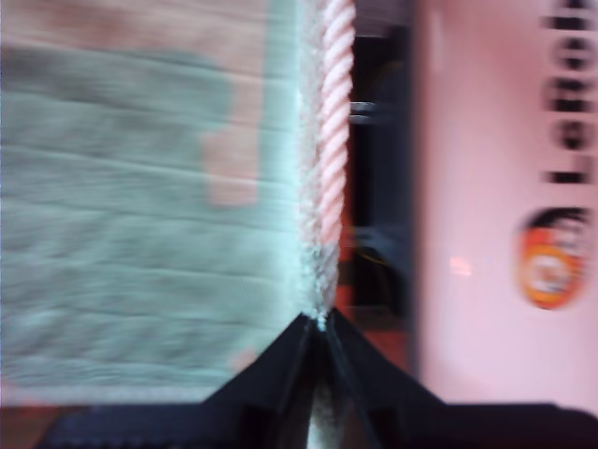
How distant is the spot at (x=226, y=80) from the spot at (x=572, y=235)? Report lengths in millimeters.
173
What's the range from the camera to the spot at (x=562, y=236)? Report lengths in millimeters.
201
From the camera's viewpoint, is the spot at (x=572, y=235) closer in than the spot at (x=122, y=314)?
No
Along the viewing direction, how far away is the spot at (x=15, y=274)? Report lengths in millimeters.
162
